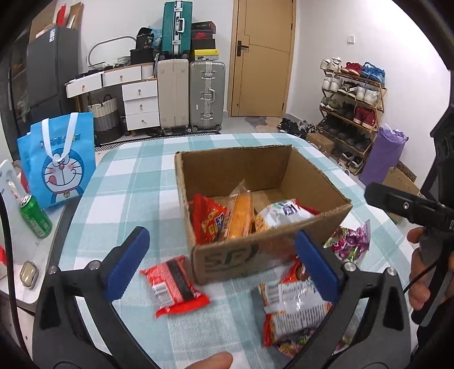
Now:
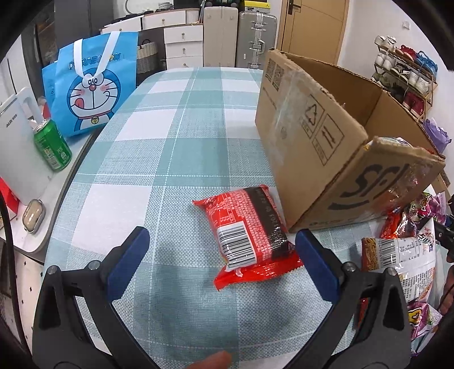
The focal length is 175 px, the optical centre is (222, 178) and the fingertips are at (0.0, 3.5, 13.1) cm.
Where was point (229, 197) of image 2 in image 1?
[157, 268]
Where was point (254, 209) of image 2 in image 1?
[171, 274]
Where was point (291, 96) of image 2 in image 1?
[181, 200]
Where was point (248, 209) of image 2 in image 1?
[167, 275]
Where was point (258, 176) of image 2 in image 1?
[181, 247]
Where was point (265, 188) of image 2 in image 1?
[180, 259]
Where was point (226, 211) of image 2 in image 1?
[156, 276]
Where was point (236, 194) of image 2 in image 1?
[161, 266]
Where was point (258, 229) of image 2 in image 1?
[173, 285]
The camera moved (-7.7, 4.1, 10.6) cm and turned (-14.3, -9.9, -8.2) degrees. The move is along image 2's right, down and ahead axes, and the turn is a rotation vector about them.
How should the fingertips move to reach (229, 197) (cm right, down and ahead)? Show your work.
Match in image 1: (157, 268)
Lens distortion: too large to triangulate
Depth by eye ~ 15.2 cm
Right of the camera = (x - centre x) * depth / focal length = (229 - 222) * 15.2 / 175 = 0.6 cm
Down from the camera = (y - centre y) * depth / focal length = (197 - 178) * 15.2 / 175 = 1.7 cm
Offset = (right, down, depth) - fingertips = (0.6, 1.7, 15.2) - (0.0, 3.5, 13.1) = (0.6, -1.8, 2.1) cm
Would the fingertips close on that exact spot? no
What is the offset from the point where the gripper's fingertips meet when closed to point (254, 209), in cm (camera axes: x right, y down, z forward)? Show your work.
Match in image 1: (171, 274)
Lens distortion: too large to triangulate
Depth by eye ~ 14.2 cm
Right of the camera = (x - centre x) * depth / focal length = (254 - 222) * 14.2 / 175 = 2.6 cm
Down from the camera = (y - centre y) * depth / focal length = (209 - 178) * 14.2 / 175 = 2.5 cm
Offset = (right, down, depth) - fingertips = (2.6, 2.5, 14.2) - (0.0, 3.5, 13.1) = (2.6, -1.0, 1.1) cm
Would the fingertips close on that exact spot? maybe
